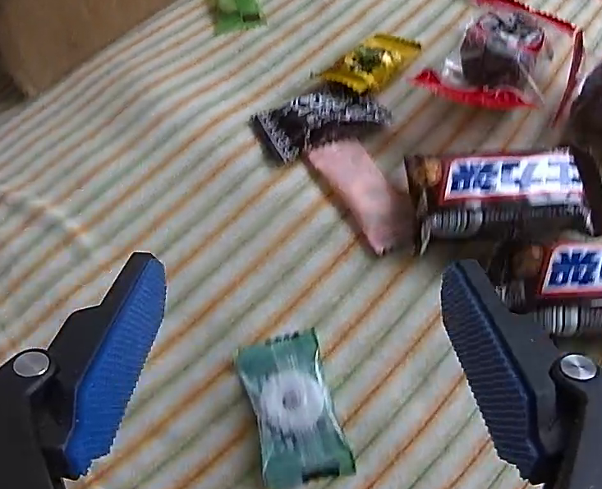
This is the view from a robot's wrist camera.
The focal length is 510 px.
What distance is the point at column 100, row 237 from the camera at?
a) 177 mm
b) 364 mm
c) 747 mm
a
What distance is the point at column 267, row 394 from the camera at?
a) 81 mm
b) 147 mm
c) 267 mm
b
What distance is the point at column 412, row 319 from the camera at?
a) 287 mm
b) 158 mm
b
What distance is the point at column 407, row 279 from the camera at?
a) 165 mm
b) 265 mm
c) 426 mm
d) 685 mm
a
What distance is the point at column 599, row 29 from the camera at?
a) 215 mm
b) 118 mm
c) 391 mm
a
